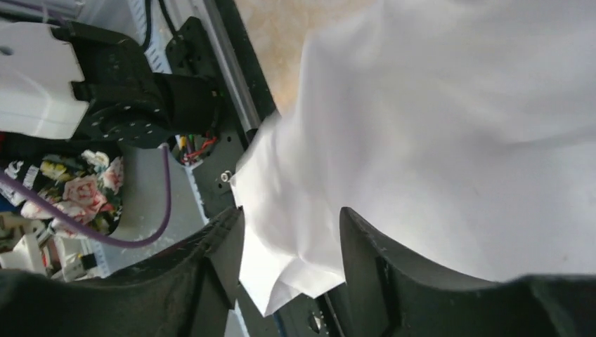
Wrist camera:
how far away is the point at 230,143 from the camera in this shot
32.8 cm.

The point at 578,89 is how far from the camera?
16.9 cm.

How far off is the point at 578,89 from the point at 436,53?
8.2 cm.

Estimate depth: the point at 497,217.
20.1 cm.

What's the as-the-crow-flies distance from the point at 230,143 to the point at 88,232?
16.1 cm.

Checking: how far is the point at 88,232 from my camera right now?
28.9 cm.

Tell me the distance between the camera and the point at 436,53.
21.0 cm.

